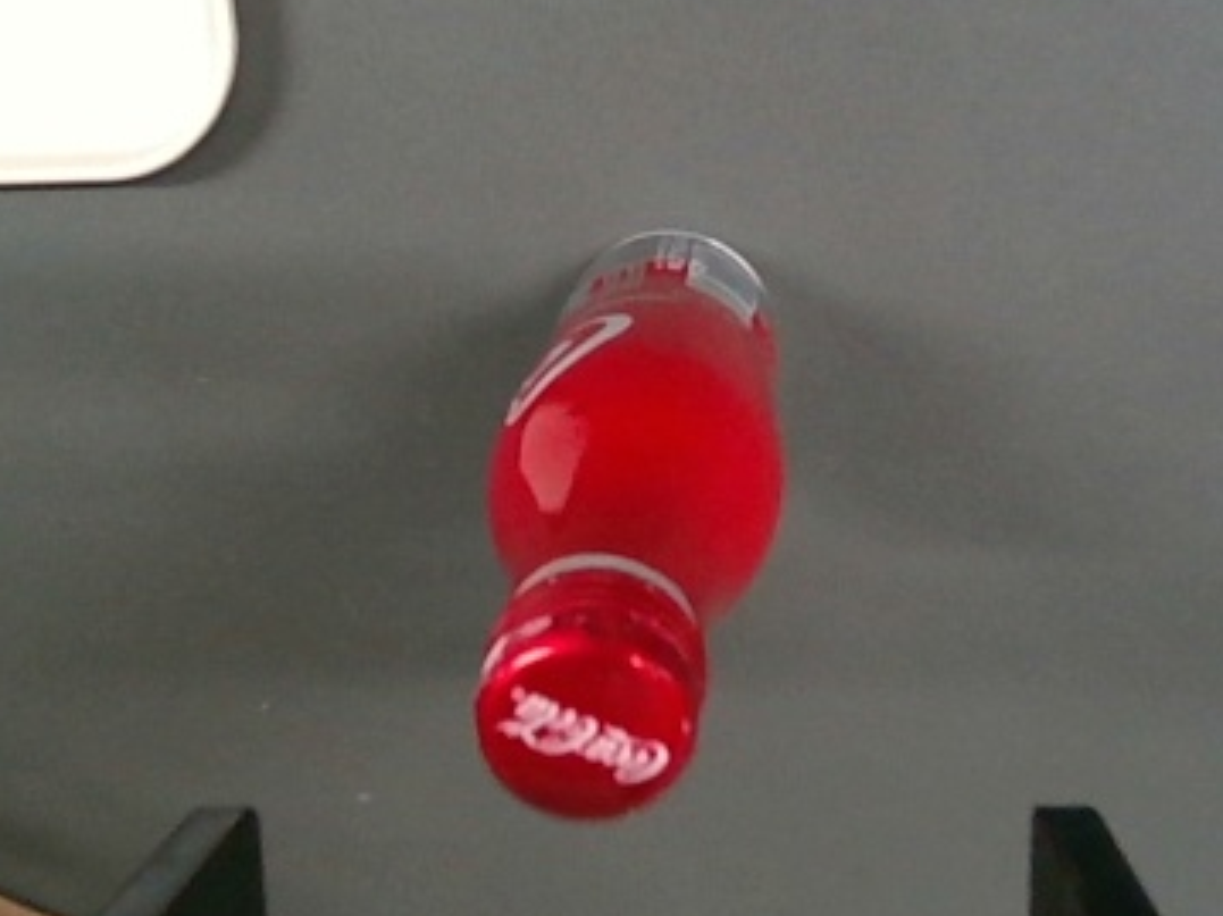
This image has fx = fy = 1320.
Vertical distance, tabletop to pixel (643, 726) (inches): 7.2
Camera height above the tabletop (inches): 12.5
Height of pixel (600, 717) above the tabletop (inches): 7.2
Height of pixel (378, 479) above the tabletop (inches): 0.0
